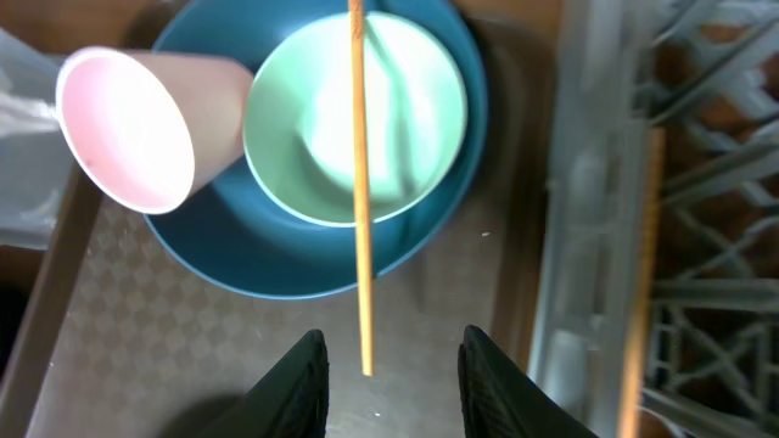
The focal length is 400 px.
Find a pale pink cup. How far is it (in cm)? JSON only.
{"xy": [150, 105], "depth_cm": 17.6}
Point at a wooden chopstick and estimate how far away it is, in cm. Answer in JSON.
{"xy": [360, 107], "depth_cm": 19.8}
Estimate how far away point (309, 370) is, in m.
0.075
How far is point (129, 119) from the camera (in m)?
0.182
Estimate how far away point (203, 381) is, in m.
0.244
